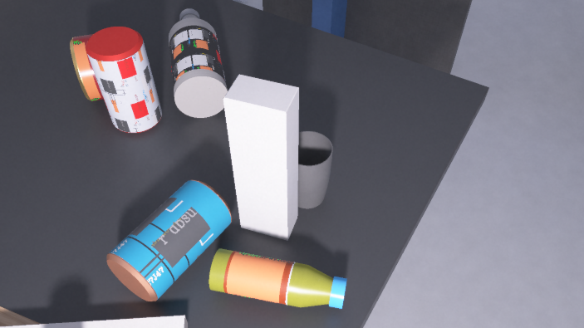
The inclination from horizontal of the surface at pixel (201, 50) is 16 deg.
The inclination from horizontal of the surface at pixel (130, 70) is 90 deg.
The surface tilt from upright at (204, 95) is 0 deg.
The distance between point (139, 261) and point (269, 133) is 17 cm.
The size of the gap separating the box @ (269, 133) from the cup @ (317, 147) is 1 cm.
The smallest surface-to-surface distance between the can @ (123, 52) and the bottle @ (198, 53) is 2 cm.
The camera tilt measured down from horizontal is 48 deg.
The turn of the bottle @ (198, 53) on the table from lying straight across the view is 78 deg.
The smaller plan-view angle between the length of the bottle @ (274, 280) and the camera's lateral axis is 12 deg.
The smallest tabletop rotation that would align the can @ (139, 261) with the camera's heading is 35 deg.
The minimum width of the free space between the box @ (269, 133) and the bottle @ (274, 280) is 4 cm.
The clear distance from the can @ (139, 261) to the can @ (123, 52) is 14 cm.
